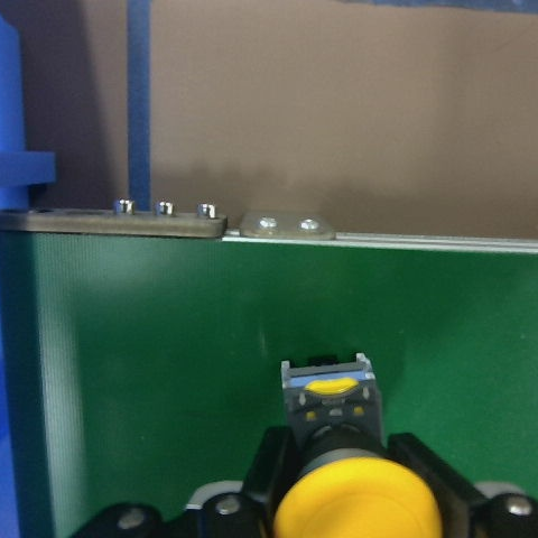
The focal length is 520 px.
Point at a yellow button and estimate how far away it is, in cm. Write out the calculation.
Position in the image: (326, 387)
Edges: (306, 389), (358, 384)
Apparent size = √((358 - 306)² + (389 - 384)²) = 52 px
Actual size ≈ 1.6 cm
Distance from the camera = focal length × actual size / apparent size = 520 × 1.6 / 52 = 16.0 cm
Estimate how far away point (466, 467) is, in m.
0.202
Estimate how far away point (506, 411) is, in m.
0.198
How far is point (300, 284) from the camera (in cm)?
18.3
